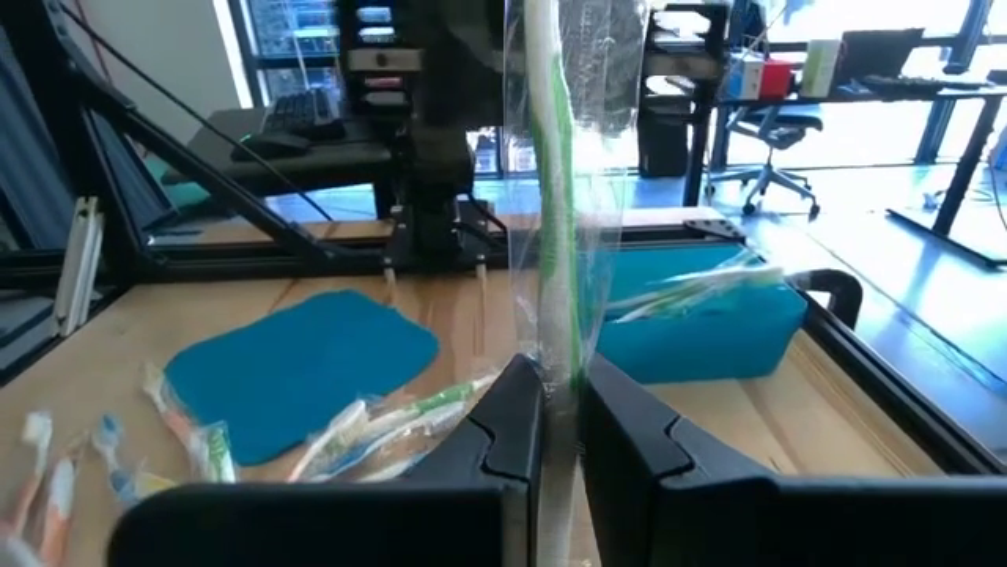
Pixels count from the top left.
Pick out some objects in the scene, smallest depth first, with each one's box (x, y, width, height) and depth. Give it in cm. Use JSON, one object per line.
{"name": "blue box", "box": [596, 244, 211, 140], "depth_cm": 39.7}
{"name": "blue mat", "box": [165, 291, 272, 175], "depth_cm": 42.9}
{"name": "black computer mouse", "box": [231, 132, 79, 30], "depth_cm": 83.6}
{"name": "red box", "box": [758, 60, 35, 39], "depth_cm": 194.3}
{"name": "black computer monitor", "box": [832, 28, 92, 59], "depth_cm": 205.7}
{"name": "office chair", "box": [710, 104, 113, 112], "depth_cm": 282.9}

